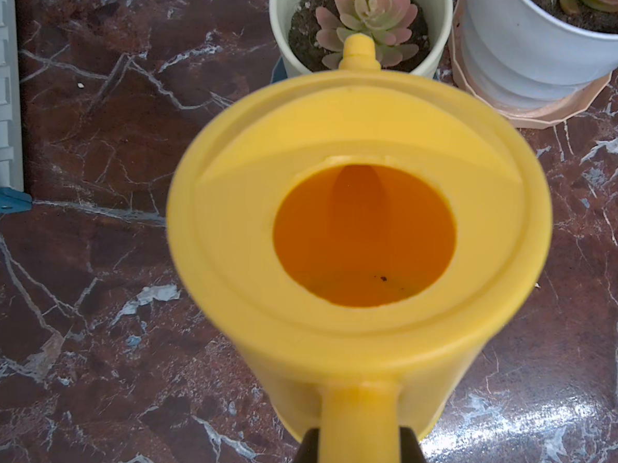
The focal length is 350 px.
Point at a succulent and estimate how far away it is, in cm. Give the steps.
Location: (379, 15)
Edges: (318, 22), (414, 20)
Span in pixels = √((414 - 318)² + (22 - 20)²) = 96 px
True span ≈ 5.9 cm
Depth = focal length · true span / span in pixels = 350 · 5.9 / 96 = 21.5 cm
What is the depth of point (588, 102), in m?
0.28
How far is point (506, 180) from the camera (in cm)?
8.5
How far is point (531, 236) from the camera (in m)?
0.08
